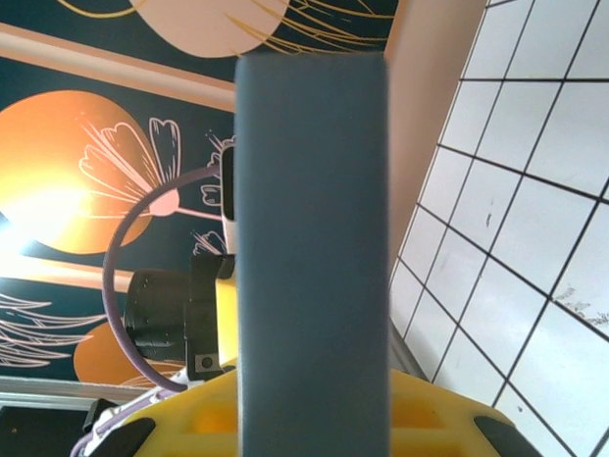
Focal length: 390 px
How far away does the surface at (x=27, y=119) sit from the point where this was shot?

57.1cm

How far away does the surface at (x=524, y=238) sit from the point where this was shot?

41.2cm

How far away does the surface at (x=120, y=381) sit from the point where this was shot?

75.9cm

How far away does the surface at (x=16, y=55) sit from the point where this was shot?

54.2cm

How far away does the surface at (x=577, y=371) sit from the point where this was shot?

32.8cm

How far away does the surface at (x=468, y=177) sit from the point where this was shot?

52.6cm

